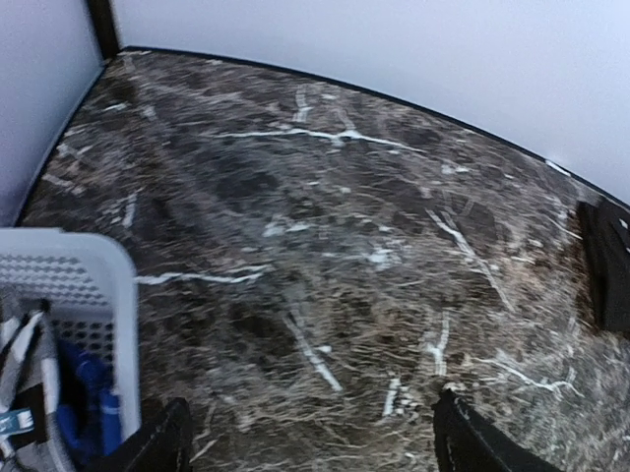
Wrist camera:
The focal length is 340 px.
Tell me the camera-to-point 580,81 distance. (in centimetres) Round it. approximately 35 centimetres
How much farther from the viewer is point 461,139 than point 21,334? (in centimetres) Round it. approximately 28 centimetres
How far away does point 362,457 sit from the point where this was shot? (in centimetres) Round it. approximately 27 centimetres
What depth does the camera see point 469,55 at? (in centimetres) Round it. approximately 38 centimetres
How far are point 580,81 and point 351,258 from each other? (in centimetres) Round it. approximately 45 centimetres
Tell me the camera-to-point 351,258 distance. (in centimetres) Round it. approximately 34 centimetres
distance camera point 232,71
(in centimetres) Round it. approximately 41 centimetres
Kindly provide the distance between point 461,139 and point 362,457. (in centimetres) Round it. approximately 43 centimetres
